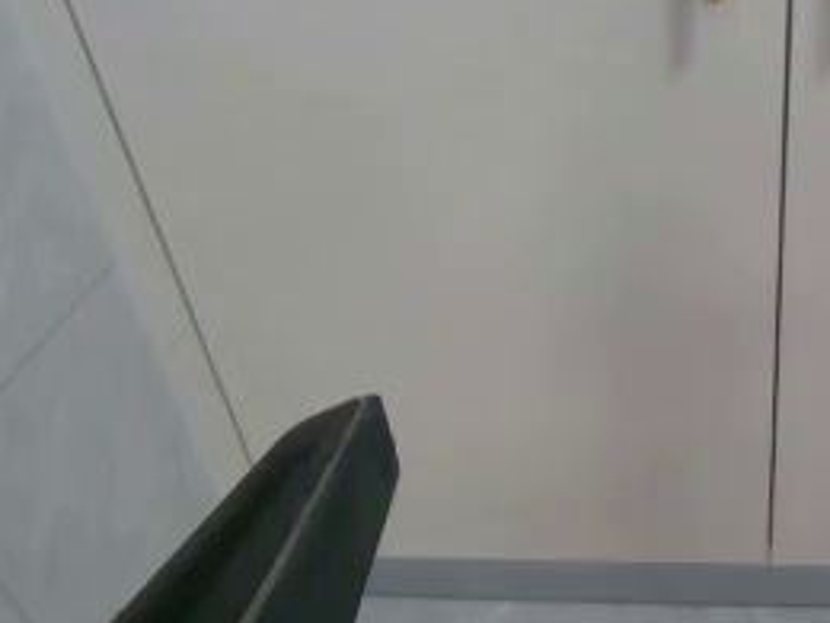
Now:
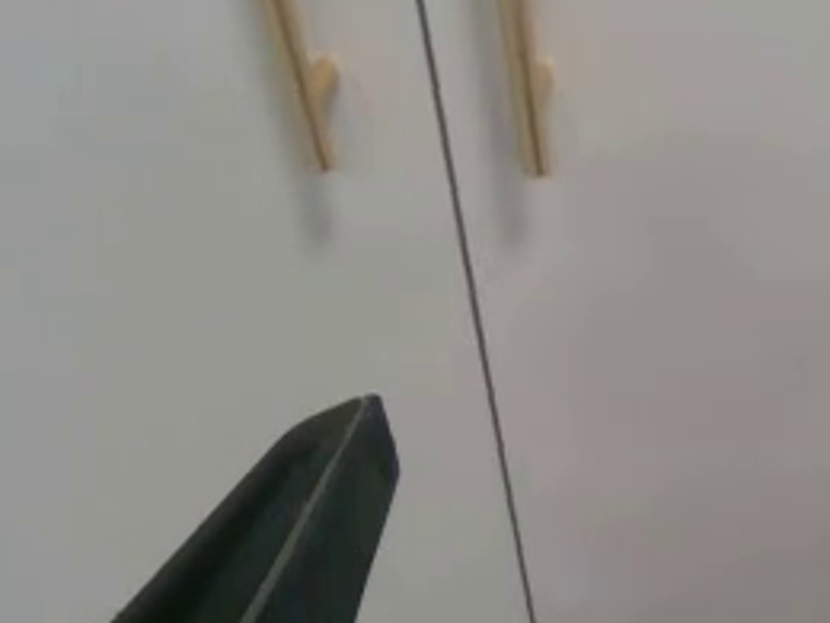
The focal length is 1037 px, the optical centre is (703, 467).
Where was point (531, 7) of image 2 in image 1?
out of view
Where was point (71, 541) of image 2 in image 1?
[435, 333]
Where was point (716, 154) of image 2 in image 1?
out of view
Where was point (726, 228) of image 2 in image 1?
out of view
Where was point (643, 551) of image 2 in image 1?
out of view
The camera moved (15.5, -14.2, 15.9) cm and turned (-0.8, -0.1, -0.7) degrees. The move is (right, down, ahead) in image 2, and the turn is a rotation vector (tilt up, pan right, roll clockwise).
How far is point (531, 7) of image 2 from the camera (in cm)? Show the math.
Same point in image 1: out of view, so can't triangulate
Depth by eye: about 34.2 cm
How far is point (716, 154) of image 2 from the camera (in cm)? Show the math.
Same point in image 1: out of view, so can't triangulate
Depth by eye: about 37.6 cm
